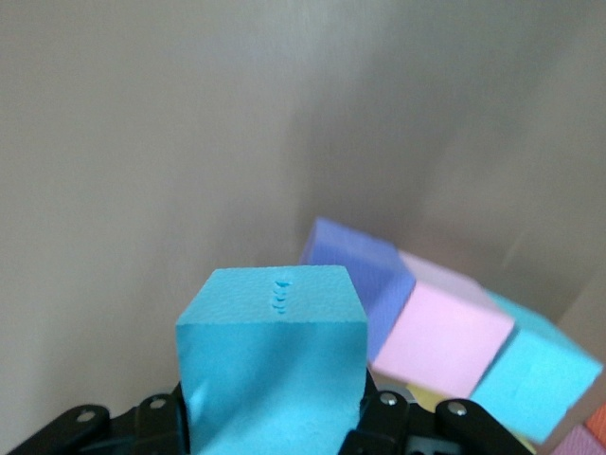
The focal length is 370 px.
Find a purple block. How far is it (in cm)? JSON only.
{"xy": [383, 283], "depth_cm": 20.1}
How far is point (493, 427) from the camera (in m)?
0.098
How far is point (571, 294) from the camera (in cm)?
26.7
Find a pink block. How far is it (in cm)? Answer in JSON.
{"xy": [449, 332], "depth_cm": 20.8}
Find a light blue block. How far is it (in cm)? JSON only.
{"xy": [272, 336], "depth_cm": 11.4}
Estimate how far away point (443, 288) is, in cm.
20.9
